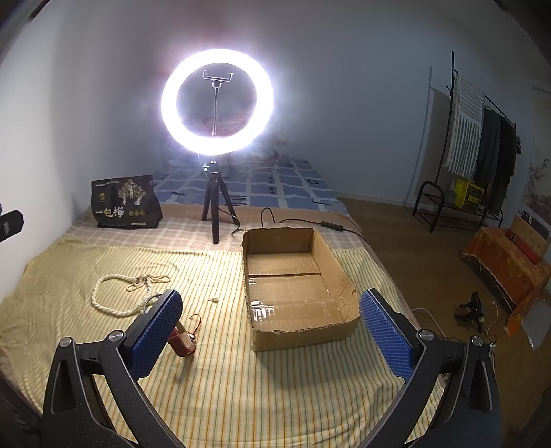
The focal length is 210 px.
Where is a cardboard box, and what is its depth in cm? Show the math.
Pixel: (301, 296)
Endpoints: (245, 290), (352, 281)
Span in the image = sqrt((352 - 245)^2 + (290 - 281)^2) = 107 px
Actual span ≈ 19.3 cm
Distance = focal length * actual span / span in the image = 210 * 19.3 / 107 = 37.9 cm
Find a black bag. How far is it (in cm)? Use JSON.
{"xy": [127, 203], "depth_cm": 51.5}
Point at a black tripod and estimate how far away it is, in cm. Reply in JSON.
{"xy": [217, 182], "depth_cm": 51.4}
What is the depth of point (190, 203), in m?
0.732
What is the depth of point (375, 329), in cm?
8.5
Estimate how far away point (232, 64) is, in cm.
35.9
